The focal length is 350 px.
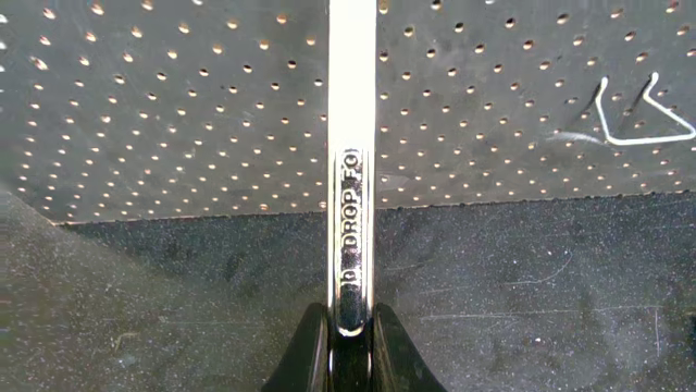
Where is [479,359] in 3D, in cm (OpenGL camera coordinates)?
(9.5, -11.2, -24.0)

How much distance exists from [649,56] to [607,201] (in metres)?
0.138

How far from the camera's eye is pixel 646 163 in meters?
0.264

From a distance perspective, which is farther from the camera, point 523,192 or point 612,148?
point 523,192

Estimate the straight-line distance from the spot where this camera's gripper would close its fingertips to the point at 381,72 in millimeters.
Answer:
156

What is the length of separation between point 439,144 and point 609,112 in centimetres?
10.8

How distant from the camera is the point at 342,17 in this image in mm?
80

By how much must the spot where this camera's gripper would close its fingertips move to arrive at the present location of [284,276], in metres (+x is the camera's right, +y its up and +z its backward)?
(-0.046, -0.029, -0.191)

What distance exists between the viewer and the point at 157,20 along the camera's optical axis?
0.600 ft

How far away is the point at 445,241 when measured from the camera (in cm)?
29.0

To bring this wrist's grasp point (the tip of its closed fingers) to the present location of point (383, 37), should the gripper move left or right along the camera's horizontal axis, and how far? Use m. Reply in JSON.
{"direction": "right", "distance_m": 0.023}

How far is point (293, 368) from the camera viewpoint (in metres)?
0.067

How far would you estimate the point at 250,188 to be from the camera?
0.960 ft

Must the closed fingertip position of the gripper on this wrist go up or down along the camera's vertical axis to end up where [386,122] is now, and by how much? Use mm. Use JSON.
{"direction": "up", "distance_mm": 85}

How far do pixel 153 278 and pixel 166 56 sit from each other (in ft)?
0.617

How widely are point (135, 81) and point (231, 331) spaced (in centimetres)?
18.6

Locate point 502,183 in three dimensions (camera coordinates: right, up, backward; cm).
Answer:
(13.1, 1.1, -28.4)

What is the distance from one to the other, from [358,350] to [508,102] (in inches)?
7.69

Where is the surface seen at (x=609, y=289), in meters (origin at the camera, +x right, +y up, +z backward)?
(0.197, -0.067, -0.256)

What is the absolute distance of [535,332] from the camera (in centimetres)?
24.6

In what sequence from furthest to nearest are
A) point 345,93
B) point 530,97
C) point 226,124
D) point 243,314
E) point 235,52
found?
point 243,314 > point 226,124 > point 530,97 > point 235,52 > point 345,93

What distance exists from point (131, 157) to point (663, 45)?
347 mm

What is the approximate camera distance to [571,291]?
258mm

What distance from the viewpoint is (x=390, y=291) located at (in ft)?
0.893

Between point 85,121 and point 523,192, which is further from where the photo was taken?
point 523,192

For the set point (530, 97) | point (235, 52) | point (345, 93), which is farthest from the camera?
point (530, 97)

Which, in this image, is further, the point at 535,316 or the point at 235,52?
the point at 535,316
